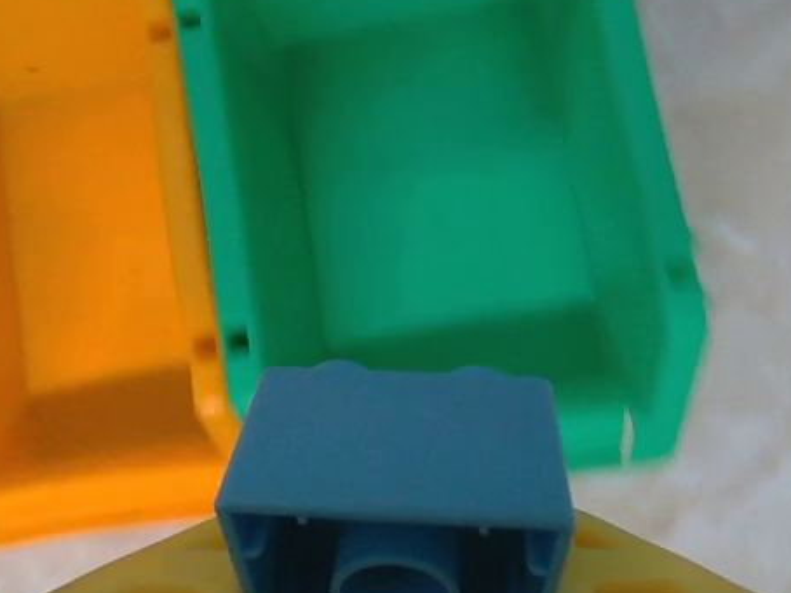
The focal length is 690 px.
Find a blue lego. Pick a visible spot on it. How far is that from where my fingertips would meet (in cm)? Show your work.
Where the fingertips would meet: at (400, 549), depth ≈ 9.3 cm
Blue lego: at (398, 513), depth ≈ 6.0 cm
Forward = object depth - fingertip depth = 6.0 - 9.3 = -3.3 cm
Right of the fingertips ≈ 0.0 cm
Down from the fingertips ≈ -1.6 cm
Total distance = sqrt(forward^2 + right^2 + down^2) = sqrt((-3.3)^2 + 0.0^2 + (-1.6)^2) = 3.7 cm
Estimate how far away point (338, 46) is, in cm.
26.0
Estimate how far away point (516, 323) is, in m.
0.25
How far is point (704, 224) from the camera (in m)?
0.24
